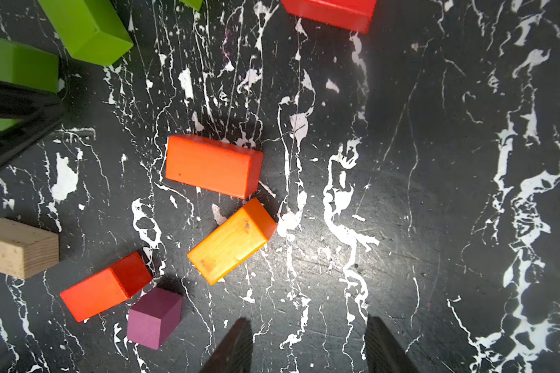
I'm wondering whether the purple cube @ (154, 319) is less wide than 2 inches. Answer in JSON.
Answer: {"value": true}
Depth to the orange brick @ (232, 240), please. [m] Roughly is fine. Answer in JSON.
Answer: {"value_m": 0.18}
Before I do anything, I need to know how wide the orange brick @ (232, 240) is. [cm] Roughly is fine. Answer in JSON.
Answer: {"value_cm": 3}
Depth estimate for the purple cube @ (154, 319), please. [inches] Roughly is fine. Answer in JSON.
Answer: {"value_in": 8}
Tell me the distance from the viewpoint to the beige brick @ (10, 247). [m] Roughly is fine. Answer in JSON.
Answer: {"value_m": 0.21}
